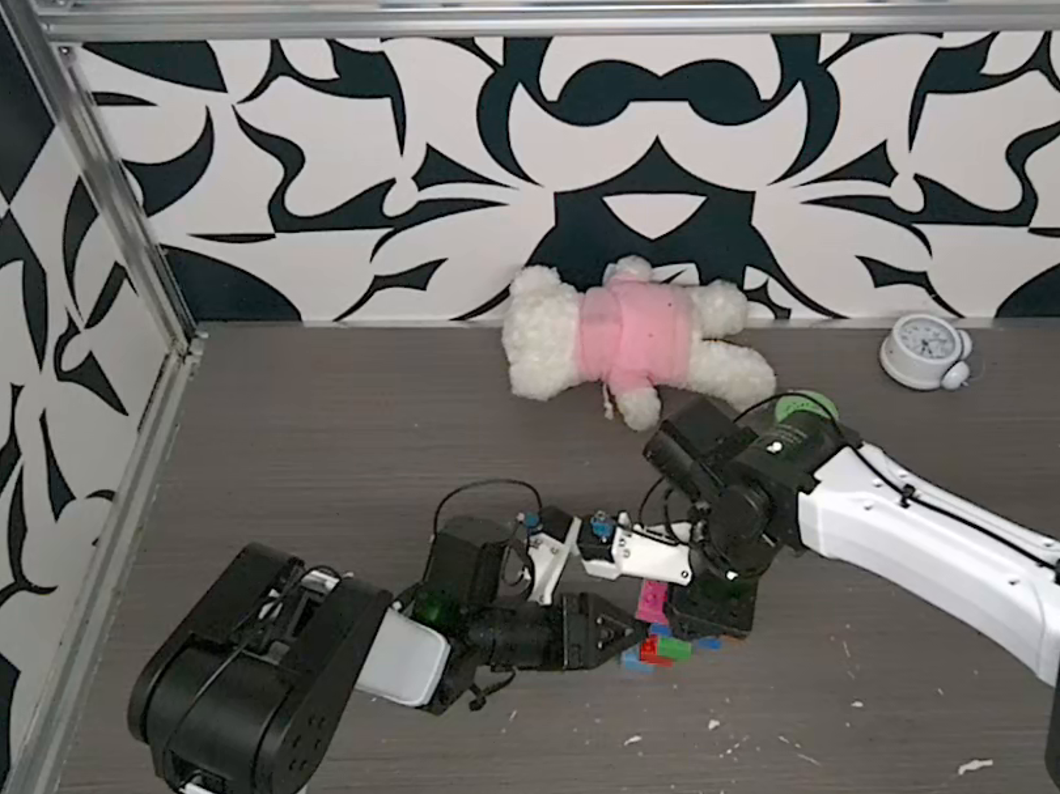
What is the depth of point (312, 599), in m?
0.591
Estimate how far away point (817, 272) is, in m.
1.214
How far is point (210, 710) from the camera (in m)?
0.487
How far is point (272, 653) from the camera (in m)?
0.583
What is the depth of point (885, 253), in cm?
121.0
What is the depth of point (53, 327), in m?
1.011
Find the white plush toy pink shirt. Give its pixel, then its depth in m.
(631, 332), 1.098 m
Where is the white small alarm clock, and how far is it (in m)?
(927, 351), 1.160 m
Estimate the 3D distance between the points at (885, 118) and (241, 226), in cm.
74.5
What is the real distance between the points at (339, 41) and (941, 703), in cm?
86.6
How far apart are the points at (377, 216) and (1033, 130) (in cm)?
73.5
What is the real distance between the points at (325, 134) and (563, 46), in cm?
27.3
